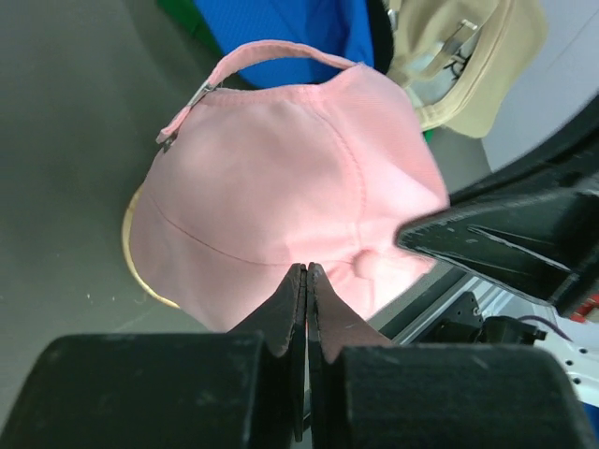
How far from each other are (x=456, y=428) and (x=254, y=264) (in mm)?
144

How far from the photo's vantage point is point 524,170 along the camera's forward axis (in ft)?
0.560

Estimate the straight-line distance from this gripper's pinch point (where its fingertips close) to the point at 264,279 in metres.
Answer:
0.030

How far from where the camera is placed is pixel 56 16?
33.7 centimetres

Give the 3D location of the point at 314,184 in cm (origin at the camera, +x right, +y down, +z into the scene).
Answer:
(0.4, -1.8, 16.4)

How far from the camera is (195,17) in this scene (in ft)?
1.188

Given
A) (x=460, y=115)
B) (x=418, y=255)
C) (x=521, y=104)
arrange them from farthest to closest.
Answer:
(x=521, y=104)
(x=460, y=115)
(x=418, y=255)

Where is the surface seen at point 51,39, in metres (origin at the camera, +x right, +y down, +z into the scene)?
(-0.233, -0.171, 0.333)

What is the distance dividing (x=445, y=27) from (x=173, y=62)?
1.057 ft

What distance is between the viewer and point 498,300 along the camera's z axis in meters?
0.660

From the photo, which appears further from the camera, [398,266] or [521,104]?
[521,104]

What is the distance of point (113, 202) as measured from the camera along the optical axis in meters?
0.353

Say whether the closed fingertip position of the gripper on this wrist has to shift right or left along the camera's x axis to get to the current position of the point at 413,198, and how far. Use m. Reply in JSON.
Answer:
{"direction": "right", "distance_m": 0.053}

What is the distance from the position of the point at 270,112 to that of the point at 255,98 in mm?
14

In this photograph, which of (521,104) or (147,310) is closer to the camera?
(147,310)

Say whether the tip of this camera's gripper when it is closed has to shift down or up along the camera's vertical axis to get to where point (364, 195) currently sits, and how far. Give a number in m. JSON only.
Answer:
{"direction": "up", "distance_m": 0.033}

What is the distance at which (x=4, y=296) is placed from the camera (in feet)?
1.004

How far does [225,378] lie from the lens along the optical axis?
0.106ft

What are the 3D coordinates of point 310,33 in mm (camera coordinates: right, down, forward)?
(6, -197, 374)

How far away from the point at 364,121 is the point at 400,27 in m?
0.335

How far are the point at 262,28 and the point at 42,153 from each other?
0.233 metres

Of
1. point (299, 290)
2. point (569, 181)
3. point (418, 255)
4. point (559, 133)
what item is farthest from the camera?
point (418, 255)

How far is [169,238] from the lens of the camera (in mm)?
184

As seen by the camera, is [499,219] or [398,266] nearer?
[499,219]

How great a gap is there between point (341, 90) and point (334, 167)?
0.137 ft

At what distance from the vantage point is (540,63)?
57.6 centimetres

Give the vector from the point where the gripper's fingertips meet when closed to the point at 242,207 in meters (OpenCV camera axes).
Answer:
(-0.029, -0.027, 0.018)
